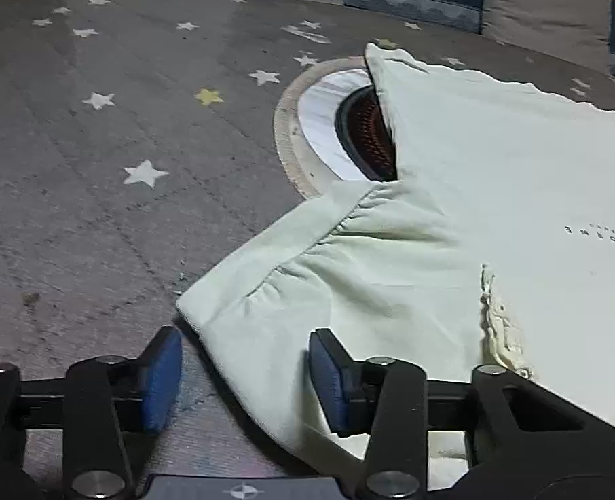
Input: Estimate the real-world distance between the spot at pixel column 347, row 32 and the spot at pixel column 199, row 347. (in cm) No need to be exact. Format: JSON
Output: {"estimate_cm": 43}
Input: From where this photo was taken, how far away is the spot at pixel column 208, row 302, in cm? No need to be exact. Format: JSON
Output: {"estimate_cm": 19}
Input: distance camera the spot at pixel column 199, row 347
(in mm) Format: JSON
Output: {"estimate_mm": 186}
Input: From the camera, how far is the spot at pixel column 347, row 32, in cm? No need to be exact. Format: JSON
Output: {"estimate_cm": 51}
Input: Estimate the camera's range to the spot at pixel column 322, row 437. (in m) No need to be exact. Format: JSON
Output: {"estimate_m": 0.15}
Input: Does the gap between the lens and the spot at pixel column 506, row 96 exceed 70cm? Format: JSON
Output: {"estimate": false}
